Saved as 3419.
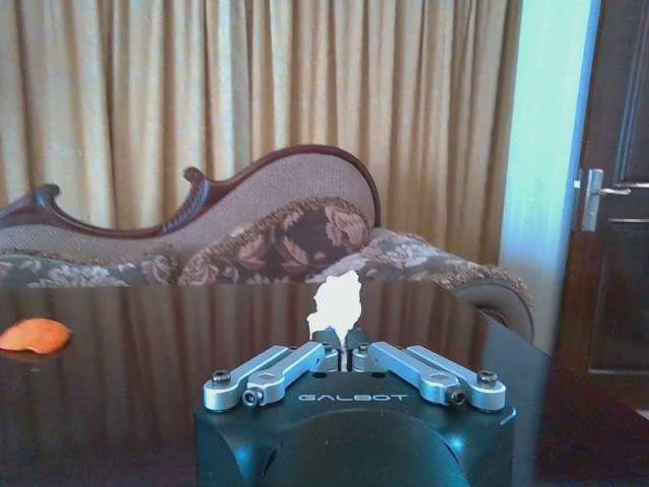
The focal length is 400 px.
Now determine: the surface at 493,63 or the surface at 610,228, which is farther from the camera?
the surface at 493,63
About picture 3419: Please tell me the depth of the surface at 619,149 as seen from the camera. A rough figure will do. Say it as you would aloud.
one hundred forty-nine centimetres
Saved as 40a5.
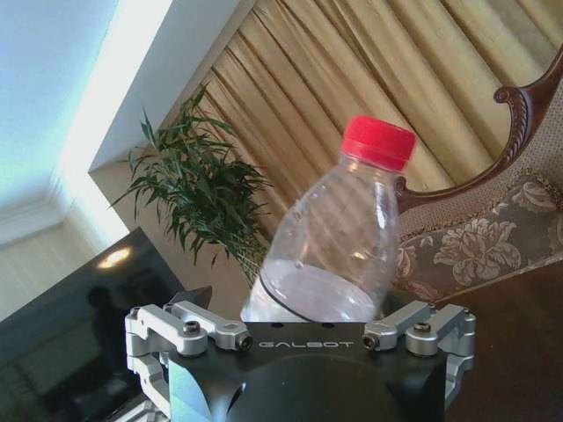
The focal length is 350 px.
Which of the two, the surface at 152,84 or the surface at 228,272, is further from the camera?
the surface at 228,272
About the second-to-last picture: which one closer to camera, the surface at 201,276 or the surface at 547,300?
the surface at 201,276
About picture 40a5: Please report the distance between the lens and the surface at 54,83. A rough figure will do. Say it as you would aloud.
one hundred ninety-seven centimetres
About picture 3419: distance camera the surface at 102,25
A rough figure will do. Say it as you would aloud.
one hundred ninety-five centimetres
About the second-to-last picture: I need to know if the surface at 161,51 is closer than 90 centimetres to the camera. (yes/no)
no
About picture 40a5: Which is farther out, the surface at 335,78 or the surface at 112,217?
the surface at 112,217
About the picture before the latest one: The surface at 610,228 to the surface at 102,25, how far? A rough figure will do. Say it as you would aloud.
two hundred forty-seven centimetres
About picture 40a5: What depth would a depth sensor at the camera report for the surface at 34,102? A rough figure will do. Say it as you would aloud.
one hundred ninety-nine centimetres
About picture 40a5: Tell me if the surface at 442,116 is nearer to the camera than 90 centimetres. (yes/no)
no
